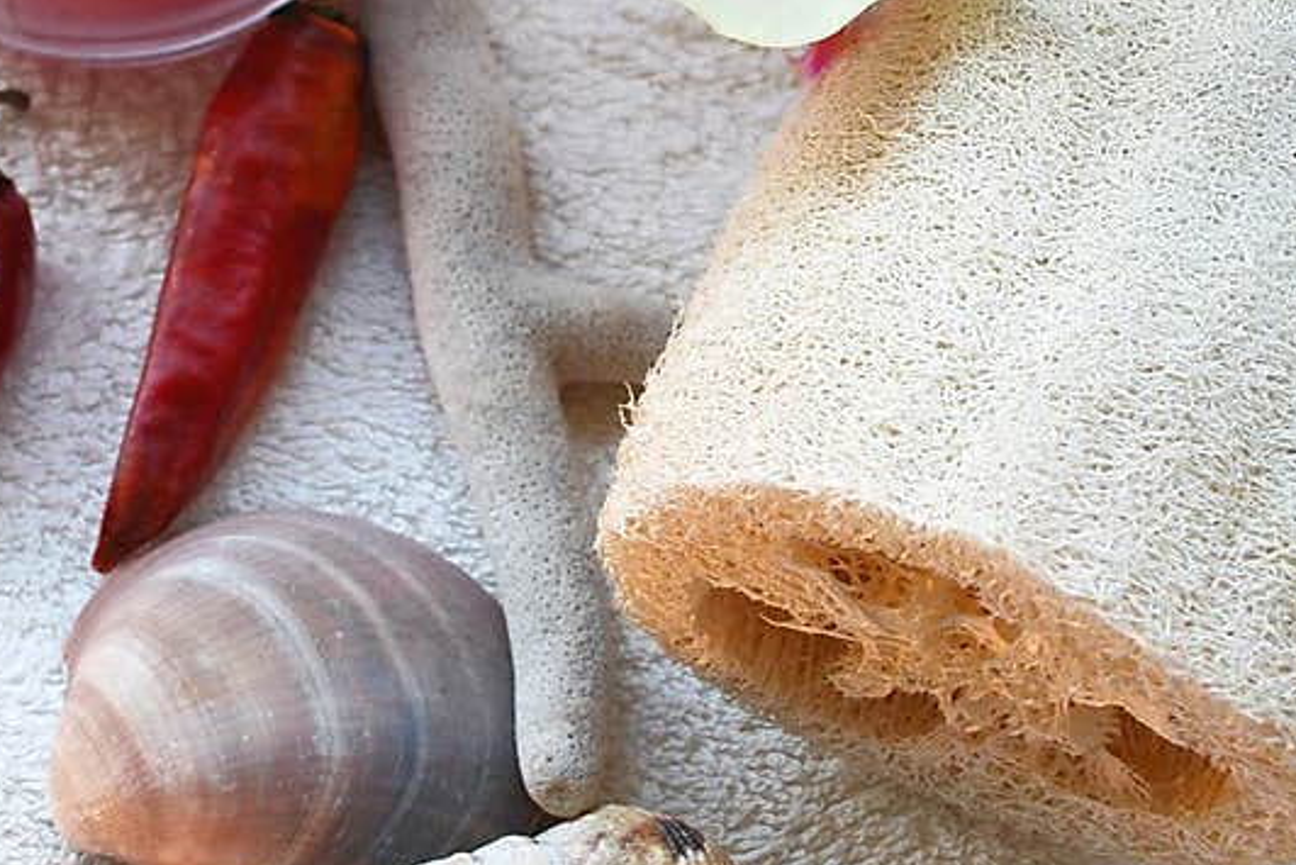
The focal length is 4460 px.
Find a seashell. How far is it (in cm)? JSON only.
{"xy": [283, 712], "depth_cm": 53.2}
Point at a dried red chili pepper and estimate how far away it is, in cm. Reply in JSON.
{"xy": [244, 244], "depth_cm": 57.8}
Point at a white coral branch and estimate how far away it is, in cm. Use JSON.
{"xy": [498, 330], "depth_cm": 57.4}
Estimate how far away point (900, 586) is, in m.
0.512
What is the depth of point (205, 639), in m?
0.537
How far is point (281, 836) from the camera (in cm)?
53.1
